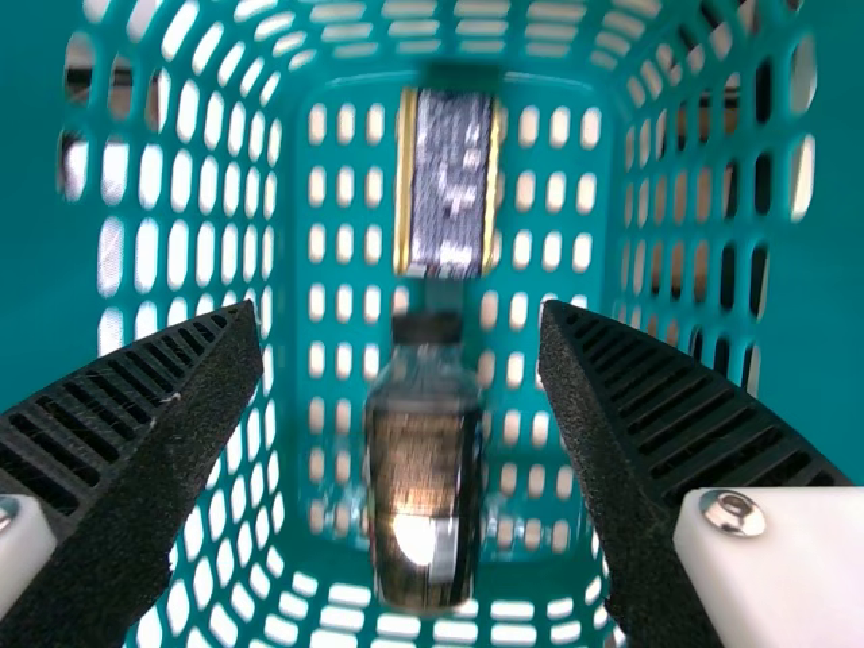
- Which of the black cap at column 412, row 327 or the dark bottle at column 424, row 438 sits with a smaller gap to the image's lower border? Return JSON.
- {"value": "the dark bottle"}
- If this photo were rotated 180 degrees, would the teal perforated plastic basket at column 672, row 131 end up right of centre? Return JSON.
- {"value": "no"}
